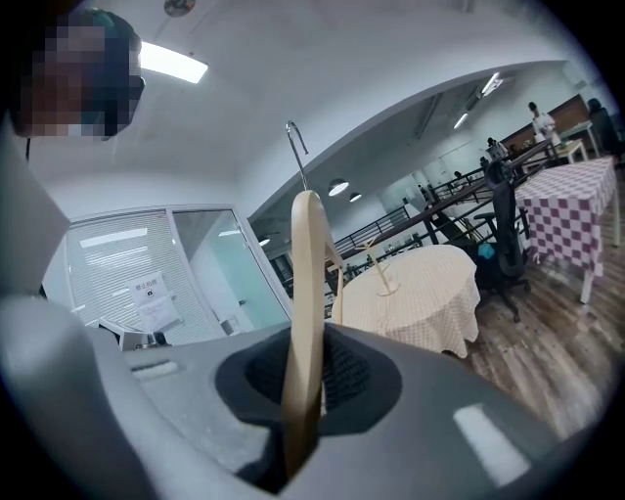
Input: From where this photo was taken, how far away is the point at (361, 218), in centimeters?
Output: 748.2 cm
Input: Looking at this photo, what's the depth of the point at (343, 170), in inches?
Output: 233.1 in
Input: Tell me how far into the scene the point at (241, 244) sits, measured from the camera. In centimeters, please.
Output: 218.4 cm
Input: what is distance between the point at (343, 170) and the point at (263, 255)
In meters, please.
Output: 5.552 m
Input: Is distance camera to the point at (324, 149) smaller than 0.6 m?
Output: no
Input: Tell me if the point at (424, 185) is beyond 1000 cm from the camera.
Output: no
